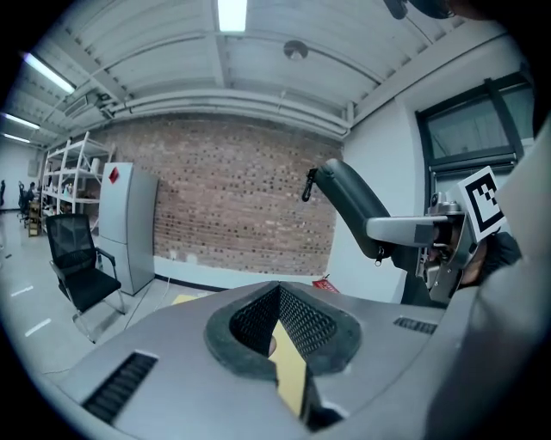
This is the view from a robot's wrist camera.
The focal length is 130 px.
From the camera's viewpoint, is the point at (308,160) closer in than the point at (368,233)? (yes/no)

No.

From this vantage point, how far off is the point at (358,154) (m)? Just the number.

1.50

Less than 1m from the camera: is that where the point at (281,177) is? (yes/no)

No.

Estimate how far from the lens the point at (276,120) is. Give it in m. Just the number.

1.61

From where this photo was taken, how far away is the point at (300,187) (m)? Just the number.

1.75

If I'm looking through this camera, how far away is the point at (172,232) (m)? Just the number.

1.46

